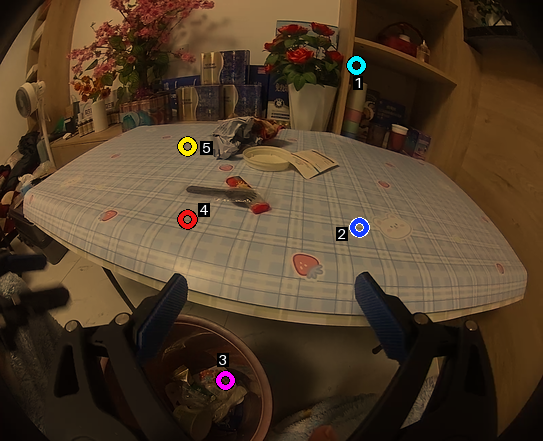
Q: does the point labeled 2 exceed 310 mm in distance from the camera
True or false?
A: false
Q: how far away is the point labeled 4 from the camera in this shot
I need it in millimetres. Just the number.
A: 231
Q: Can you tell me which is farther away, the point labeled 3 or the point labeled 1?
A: point labeled 1
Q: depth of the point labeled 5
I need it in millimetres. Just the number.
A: 441
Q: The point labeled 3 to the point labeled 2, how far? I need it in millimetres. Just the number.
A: 434
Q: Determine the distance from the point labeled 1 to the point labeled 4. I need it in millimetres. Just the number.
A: 984
